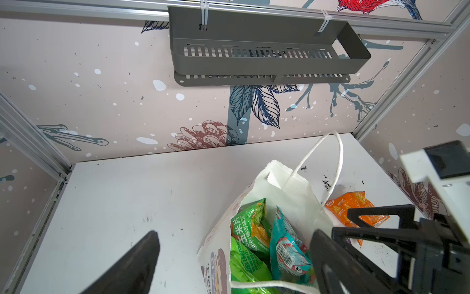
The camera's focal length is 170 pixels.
Centering the claw on the teal packet near [287, 244] means moving it 0.09 m to the right and 0.18 m down.
The distance from the camera to the teal packet near [287, 244] is 0.28 m.
